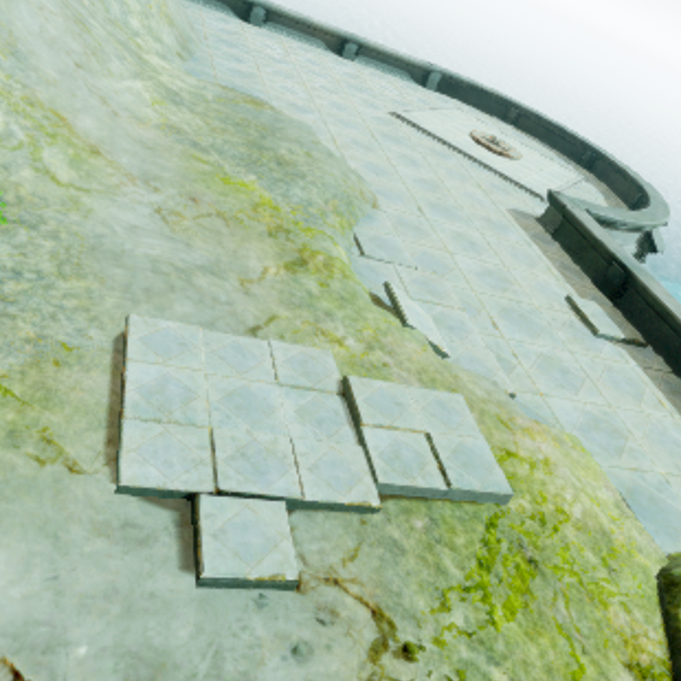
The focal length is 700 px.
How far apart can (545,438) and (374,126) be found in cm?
1364

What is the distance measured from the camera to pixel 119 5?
55.1ft

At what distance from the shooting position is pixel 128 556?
5497 mm

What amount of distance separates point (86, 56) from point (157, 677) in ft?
35.9

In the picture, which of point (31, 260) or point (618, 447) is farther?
point (618, 447)

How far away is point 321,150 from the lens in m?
15.1

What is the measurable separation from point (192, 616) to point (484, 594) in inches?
105

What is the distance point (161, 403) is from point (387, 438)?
7.70 ft

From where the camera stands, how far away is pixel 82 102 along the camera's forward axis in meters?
11.2

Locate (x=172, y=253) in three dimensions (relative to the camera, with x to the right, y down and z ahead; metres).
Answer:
(-2.17, -1.15, 9.21)

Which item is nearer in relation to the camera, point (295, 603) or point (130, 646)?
point (130, 646)

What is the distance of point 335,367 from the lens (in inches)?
325

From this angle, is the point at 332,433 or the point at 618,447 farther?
the point at 618,447

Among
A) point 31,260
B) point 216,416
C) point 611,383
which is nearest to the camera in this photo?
point 216,416

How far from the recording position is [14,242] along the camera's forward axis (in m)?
8.01

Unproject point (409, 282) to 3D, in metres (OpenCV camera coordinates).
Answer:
(1.25, -1.06, 12.35)

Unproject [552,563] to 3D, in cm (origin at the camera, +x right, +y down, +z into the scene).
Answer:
(215, 223, 712)

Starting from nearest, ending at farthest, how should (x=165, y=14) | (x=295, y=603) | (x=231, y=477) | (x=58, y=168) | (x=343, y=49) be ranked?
(x=295, y=603)
(x=231, y=477)
(x=58, y=168)
(x=165, y=14)
(x=343, y=49)

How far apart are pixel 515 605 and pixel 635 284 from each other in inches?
417

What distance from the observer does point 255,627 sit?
5.41 metres

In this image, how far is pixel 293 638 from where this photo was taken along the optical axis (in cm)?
544

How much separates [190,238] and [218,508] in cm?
482

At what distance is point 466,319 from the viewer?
12042 mm
